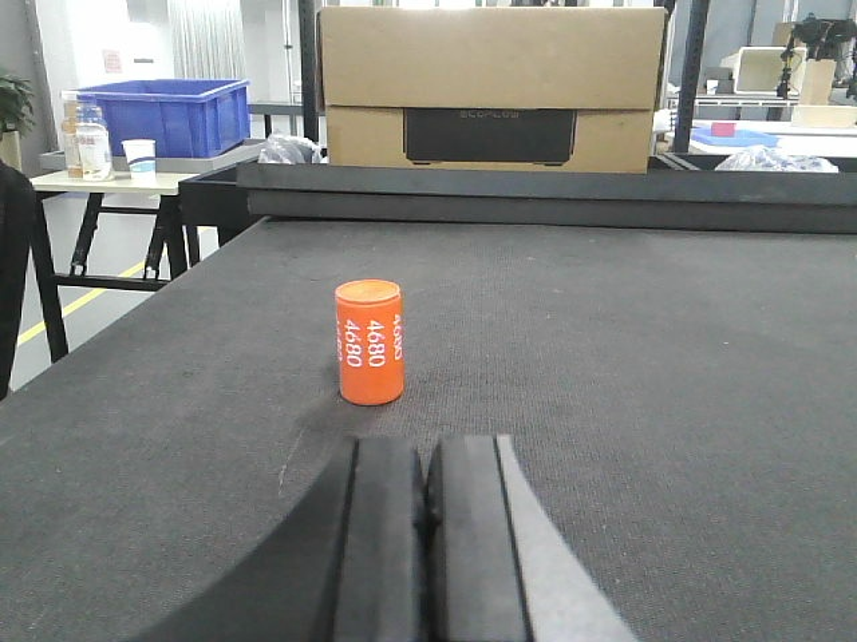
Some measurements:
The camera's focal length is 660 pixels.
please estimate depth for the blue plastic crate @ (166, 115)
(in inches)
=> ~62.3 inches
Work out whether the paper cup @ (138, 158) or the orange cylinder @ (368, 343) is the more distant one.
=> the paper cup
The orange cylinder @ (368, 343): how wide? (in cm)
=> ~4.4 centimeters
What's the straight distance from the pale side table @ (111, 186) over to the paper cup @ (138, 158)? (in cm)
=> ~9.9 centimeters
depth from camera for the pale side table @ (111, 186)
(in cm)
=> ~144.3 centimeters
